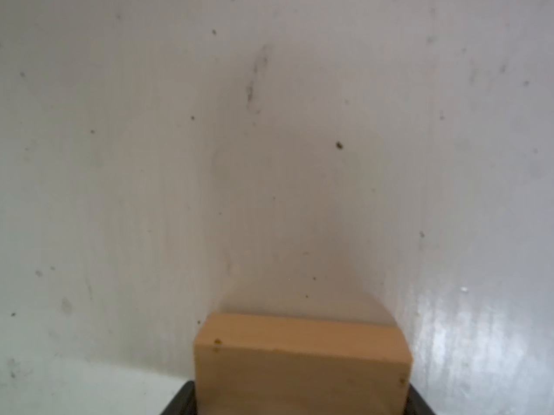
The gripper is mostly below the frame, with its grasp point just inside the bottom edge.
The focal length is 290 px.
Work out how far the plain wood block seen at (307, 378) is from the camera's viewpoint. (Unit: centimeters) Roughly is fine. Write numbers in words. eight centimetres
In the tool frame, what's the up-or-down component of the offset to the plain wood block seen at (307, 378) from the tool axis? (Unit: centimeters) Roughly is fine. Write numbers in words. up two centimetres
